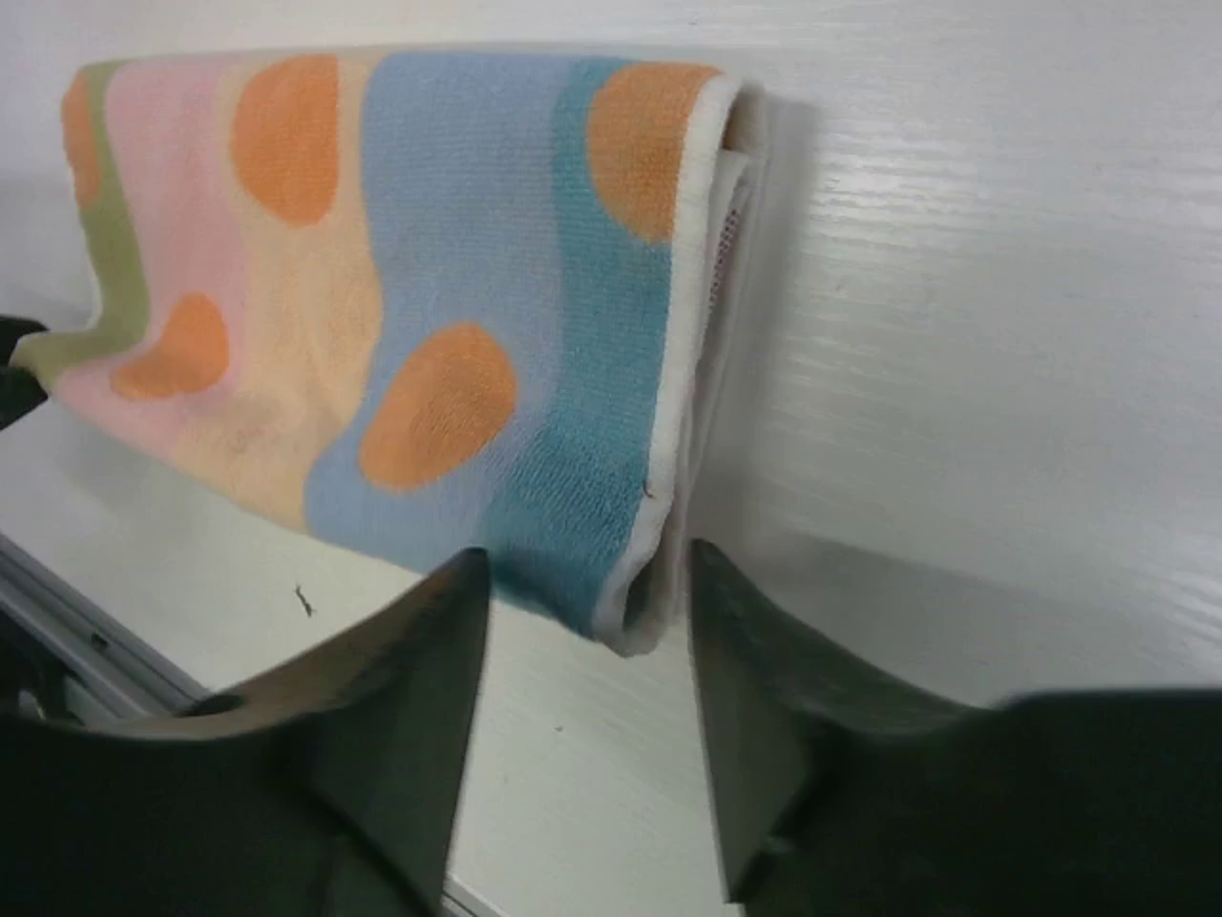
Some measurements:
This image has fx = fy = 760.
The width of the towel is 119 mm.
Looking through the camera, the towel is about 180 mm away.
